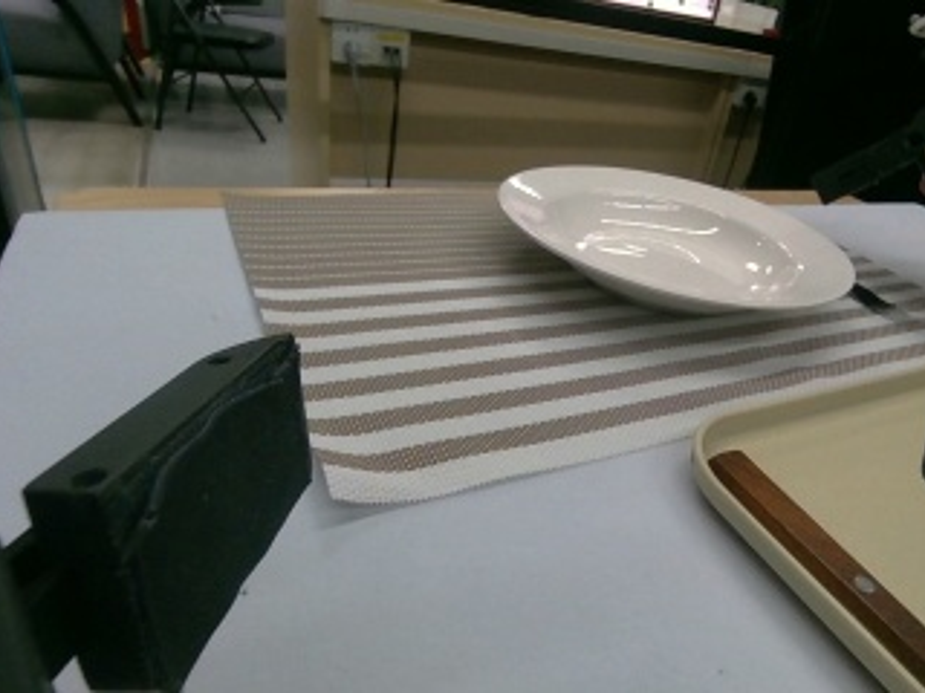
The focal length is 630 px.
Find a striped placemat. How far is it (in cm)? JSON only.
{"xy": [492, 373], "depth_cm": 26.6}
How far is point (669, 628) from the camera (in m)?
0.174
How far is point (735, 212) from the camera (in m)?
0.439
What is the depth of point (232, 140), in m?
2.859
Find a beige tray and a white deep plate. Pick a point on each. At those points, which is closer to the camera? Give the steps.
Beige tray: pixel (836, 440), depth ≈ 26.3 cm
White deep plate: pixel (674, 241), depth ≈ 42.9 cm
Comparison: 26.3 < 42.9
Closer: beige tray
